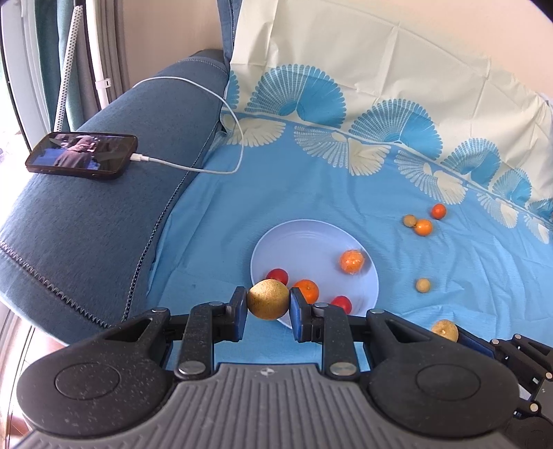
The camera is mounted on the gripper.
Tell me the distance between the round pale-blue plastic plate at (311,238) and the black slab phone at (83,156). about 13.8 in
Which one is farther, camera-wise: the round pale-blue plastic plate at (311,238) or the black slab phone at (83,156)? the round pale-blue plastic plate
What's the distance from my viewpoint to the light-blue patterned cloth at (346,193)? about 19.7 in
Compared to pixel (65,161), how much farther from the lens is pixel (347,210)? about 9.8 in
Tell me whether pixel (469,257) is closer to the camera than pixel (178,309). no
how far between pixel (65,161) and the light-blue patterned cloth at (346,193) about 19.0 in
